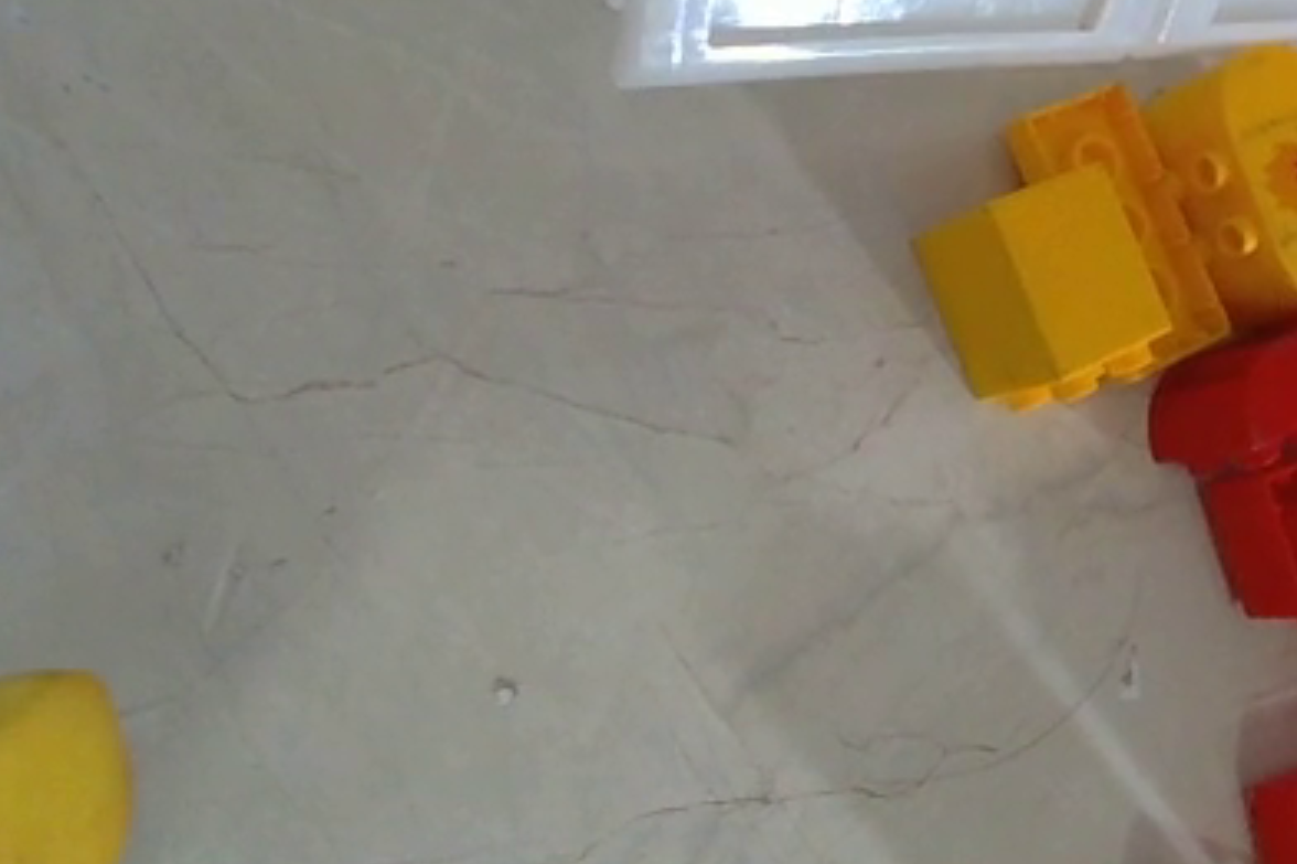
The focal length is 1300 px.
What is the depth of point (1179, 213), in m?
0.298
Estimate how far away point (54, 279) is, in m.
0.215
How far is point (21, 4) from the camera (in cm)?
22.4
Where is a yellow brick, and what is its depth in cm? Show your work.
Location: (1040, 279)
Opposite edges: (1007, 195), (1085, 392)
Size in pixels = √((1085 - 1007)² + (392 - 195)²) = 212 px
True size ≈ 4.2 cm
Depth = focal length × true size / size in pixels = 1300 × 4.2 / 212 = 25.8 cm
